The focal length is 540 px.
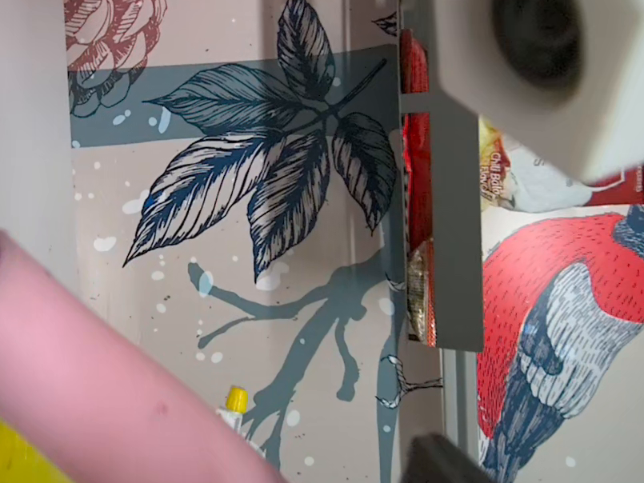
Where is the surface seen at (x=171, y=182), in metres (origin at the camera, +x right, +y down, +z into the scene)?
(-0.181, -0.065, 0.636)

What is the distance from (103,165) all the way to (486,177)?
40.9cm

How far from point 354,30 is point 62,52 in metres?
0.333

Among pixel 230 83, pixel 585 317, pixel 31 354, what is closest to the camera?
pixel 31 354

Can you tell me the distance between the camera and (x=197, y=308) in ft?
2.210

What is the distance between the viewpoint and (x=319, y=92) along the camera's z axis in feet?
2.100

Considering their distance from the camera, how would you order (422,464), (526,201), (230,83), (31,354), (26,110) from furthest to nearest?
(230,83)
(526,201)
(26,110)
(422,464)
(31,354)

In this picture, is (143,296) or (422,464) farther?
(143,296)

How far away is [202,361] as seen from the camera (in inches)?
27.09

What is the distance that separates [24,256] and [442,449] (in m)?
0.072

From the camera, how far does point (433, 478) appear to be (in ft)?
0.328

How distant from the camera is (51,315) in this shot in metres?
0.063

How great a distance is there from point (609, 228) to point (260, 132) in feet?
1.246

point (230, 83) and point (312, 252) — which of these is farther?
point (312, 252)

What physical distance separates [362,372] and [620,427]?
0.266 m

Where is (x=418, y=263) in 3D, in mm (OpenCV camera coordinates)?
(75, 14, 512)

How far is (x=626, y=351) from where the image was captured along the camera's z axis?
0.719 metres

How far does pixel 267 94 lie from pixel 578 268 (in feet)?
1.236

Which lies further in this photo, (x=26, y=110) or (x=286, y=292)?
(x=286, y=292)

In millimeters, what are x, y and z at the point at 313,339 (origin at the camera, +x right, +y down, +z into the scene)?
(-18, 107, 699)

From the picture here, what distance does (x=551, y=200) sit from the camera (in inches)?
22.35

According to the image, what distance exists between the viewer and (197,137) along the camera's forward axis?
2.068 ft

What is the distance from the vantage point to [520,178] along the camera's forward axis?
0.555 metres
